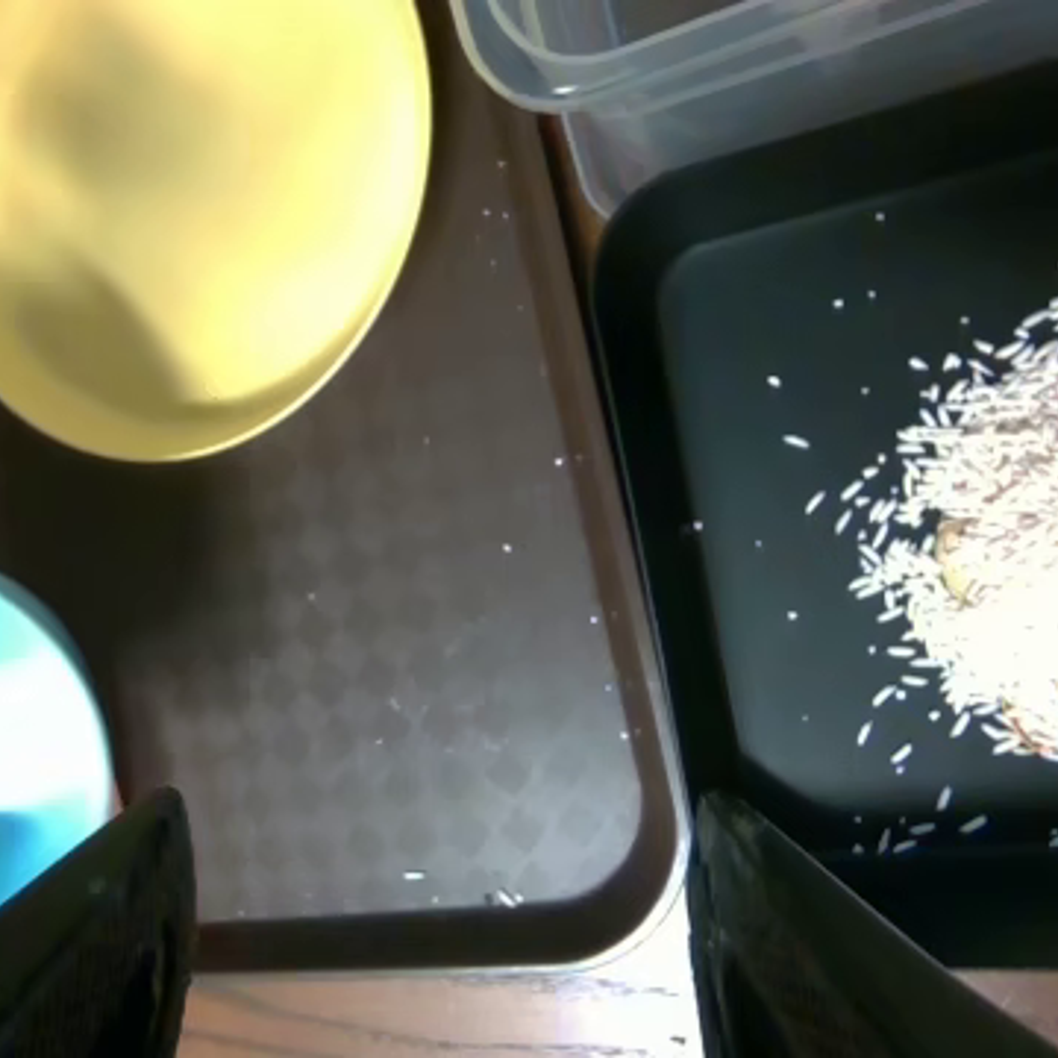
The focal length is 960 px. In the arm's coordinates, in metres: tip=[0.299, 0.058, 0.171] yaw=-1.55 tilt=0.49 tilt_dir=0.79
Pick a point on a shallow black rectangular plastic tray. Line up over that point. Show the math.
Shallow black rectangular plastic tray: pixel (918, 210)
Spot straight below the gripper: (653, 609)
Offset right in the picture ~ 0.060 m
Offset up in the picture ~ 0.100 m
Picture right, in the arm's axes = (cos(yaw), sin(yaw)) = (cos(-1.55), sin(-1.55)) = (0.021, -1.000)
Picture up, in the arm's axes = (-sin(yaw), cos(yaw)) = (1.000, 0.021)
Move = offset right * picture right + offset up * picture up = 0.060 * (0.021, -1.000) + 0.100 * (1.000, 0.021) = (0.101, -0.058) m
Goal = tip + move = (0.299, 0.058) + (0.101, -0.058) = (0.400, 0.000) m
Distance to move = sqrt(0.101**2 + (-0.058)**2) = 0.116 m
Already lined up (within 0.02 m)? 0.116 >= 0.02, so no
